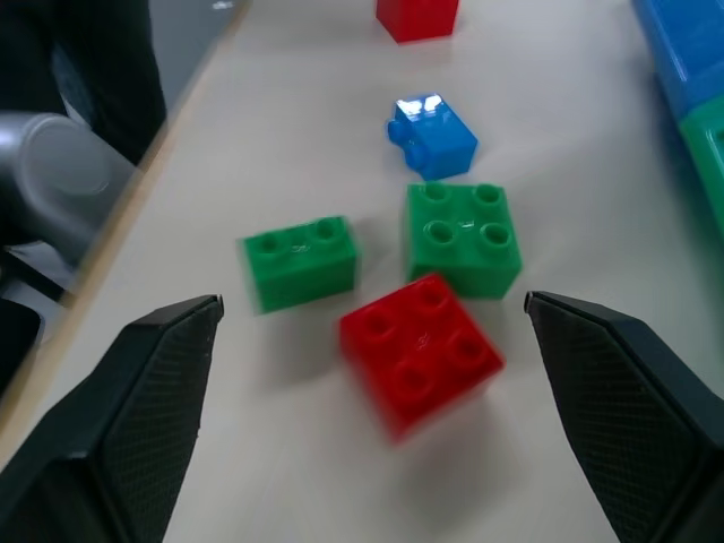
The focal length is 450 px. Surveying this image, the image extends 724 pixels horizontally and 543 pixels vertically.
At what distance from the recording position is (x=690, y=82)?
6.79 inches

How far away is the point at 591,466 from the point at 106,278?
151mm

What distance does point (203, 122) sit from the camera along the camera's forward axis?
19.9 cm

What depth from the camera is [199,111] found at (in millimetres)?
204

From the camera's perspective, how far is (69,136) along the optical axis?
0.32 metres

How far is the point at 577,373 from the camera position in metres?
0.08

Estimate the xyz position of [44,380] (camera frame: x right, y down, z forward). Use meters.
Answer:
(-0.092, 0.033, 0.131)

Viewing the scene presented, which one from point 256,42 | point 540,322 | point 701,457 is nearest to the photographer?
point 701,457

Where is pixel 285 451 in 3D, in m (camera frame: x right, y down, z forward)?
(-0.019, 0.050, 0.122)

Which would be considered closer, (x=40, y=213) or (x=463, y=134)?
(x=463, y=134)

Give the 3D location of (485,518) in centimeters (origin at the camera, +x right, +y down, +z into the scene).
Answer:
(3.4, 6.4, 11.4)

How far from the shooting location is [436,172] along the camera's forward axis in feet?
0.58

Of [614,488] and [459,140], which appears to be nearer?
[614,488]

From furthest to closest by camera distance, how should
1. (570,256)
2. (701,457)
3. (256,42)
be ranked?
(256,42) → (570,256) → (701,457)

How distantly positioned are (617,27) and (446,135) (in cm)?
16.2

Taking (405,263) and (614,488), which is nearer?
(614,488)

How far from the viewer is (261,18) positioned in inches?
9.76

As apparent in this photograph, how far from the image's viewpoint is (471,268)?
13.6cm

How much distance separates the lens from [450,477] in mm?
119

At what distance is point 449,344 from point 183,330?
0.219 feet

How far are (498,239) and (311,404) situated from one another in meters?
0.08

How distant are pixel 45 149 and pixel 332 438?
0.30 metres
